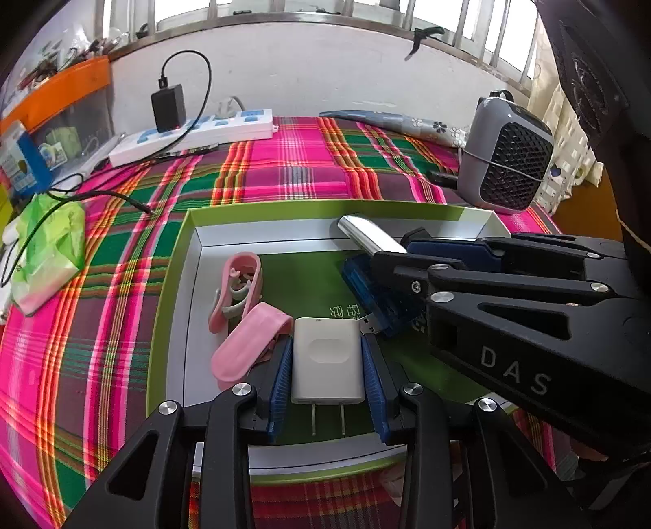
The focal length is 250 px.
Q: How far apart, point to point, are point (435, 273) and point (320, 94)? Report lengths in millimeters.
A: That's roughly 531 mm.
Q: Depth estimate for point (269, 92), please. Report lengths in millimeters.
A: Estimated at 415 mm.
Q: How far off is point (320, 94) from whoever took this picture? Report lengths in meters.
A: 0.438 m or so.
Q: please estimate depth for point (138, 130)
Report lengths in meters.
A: Somewhere near 0.387 m.
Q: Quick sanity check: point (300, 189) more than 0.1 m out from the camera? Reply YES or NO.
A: YES
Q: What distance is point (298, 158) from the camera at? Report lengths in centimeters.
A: 26.3 cm from the camera.
